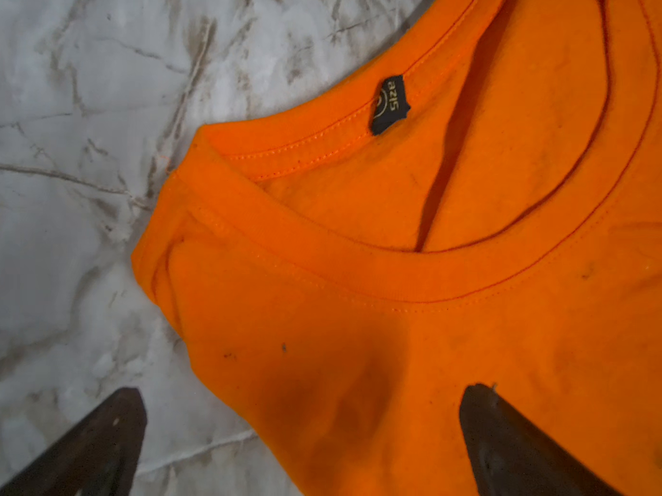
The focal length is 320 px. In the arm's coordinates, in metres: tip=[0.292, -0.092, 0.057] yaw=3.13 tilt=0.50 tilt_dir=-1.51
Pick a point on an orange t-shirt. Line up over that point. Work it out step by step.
Orange t-shirt: at (532, 243)
Where the gripper would land: (310, 354)
Error right in the picture ≈ 0.086 m
Error up in the picture ≈ 0.042 m
Picture right, in the arm's axes = (cos(yaw), sin(yaw)) = (cos(3.13), sin(3.13)) = (-1.000, 0.012)
Picture up, in the arm's axes = (-sin(yaw), cos(yaw)) = (-0.012, -1.000)
Move = error right × picture right + error up × picture up = 0.086 × (-1.000, 0.012) + 0.042 × (-0.012, -1.000) = (-0.087, -0.041) m
Goal = tip + move = (0.292, -0.092) + (-0.087, -0.041) = (0.205, -0.133) m
Length of the move = √((-0.087)² + (-0.041)²) = 0.096 m
Lined up already (within 0.02 m)? 0.096 ≥ 0.02, so no
